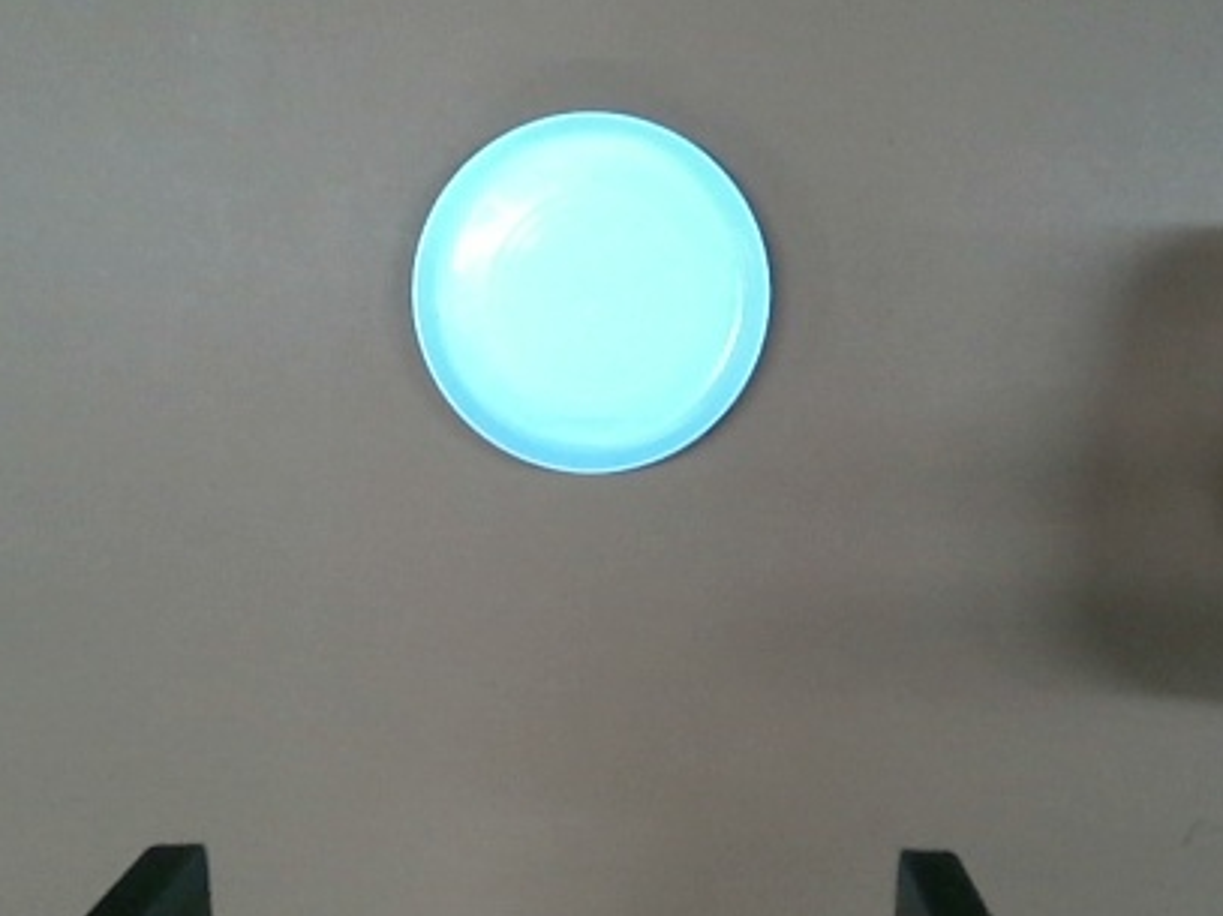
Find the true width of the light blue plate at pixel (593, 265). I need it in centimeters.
around 18.5cm
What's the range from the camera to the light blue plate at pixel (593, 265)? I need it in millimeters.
around 614mm
